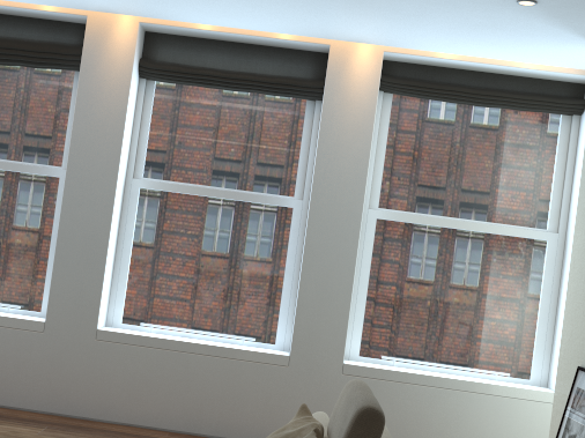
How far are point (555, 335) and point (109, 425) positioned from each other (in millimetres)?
3400

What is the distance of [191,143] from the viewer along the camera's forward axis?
799 cm

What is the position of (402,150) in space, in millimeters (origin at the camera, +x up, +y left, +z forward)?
(528, -851, 7993)

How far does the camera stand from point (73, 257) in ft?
24.9

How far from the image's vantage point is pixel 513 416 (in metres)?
7.54

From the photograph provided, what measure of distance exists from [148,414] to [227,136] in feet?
7.24

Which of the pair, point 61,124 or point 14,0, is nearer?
point 14,0

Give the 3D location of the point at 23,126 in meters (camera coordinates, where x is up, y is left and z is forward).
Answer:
(0.73, 2.12, 8.00)

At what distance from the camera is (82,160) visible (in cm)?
762

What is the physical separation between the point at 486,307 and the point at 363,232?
3.58 feet

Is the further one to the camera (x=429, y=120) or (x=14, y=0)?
(x=429, y=120)

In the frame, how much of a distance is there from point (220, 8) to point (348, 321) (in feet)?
8.03

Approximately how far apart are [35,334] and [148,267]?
1002 millimetres

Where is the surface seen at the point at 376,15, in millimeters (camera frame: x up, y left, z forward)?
(1299, -532, 6586)

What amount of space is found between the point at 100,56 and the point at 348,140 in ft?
6.46

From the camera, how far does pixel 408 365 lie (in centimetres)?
788

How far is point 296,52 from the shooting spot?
7935 mm

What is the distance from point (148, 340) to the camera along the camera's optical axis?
756 cm

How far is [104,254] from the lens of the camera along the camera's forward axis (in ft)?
24.9

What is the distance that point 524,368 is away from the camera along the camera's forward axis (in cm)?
788

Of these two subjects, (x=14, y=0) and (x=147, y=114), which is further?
(x=147, y=114)
